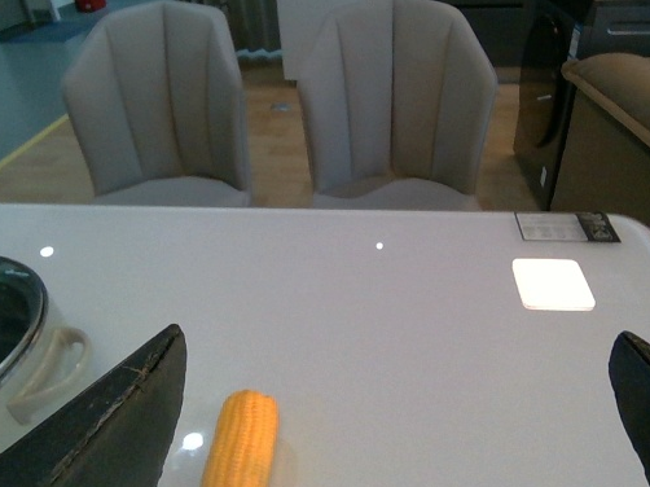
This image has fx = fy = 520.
Say right or left: where are the gripper jaws relative to the pot at (13, 367) in the photo?
=> right
Which side of the image would the yellow corn cob at (235, 477) move toward on its way to the pot at (13, 367), the left or the right?
=> left
Picture-wise, does getting the yellow corn cob at (235, 477) to the pot at (13, 367) require moving it down or up?
=> up
